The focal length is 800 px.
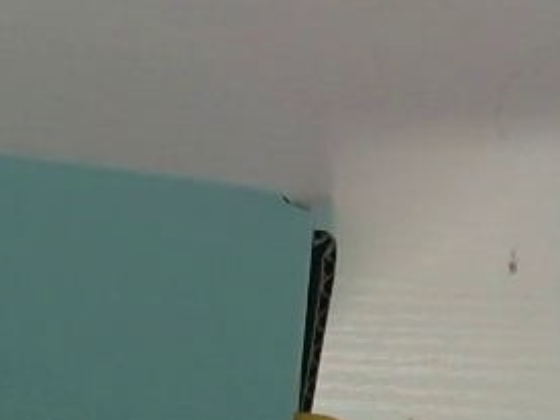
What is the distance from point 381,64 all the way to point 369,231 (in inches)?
1.65

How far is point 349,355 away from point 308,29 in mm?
83

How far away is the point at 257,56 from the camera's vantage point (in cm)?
20.2

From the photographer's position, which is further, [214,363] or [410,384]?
[410,384]

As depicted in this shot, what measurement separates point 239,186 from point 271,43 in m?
0.04

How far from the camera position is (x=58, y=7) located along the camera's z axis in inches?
8.15

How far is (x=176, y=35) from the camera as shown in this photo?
20.4cm

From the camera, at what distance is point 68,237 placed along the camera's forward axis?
8.8 centimetres

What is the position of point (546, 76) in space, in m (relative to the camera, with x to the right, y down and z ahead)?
(0.065, -0.033, 0.195)

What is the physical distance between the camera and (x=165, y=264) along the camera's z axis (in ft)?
0.29

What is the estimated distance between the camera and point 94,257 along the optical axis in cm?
8.7

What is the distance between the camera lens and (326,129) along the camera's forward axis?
0.20m

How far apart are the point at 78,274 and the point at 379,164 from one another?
0.12 meters

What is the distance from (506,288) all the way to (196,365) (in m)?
0.13

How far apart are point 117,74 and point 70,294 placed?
0.434 ft

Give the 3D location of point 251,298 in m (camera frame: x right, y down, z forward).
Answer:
(-0.003, 0.009, 0.087)

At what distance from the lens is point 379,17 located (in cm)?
19.8

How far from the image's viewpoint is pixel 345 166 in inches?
7.92

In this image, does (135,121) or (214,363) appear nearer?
(214,363)

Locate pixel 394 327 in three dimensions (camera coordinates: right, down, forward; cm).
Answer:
(2.8, 2.9, 20.2)
